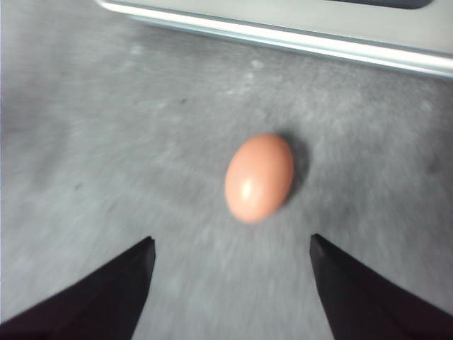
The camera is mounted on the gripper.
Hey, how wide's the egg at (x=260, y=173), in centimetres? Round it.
4 cm
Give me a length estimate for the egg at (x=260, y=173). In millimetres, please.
61 mm
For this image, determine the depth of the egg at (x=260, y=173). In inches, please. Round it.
8 in
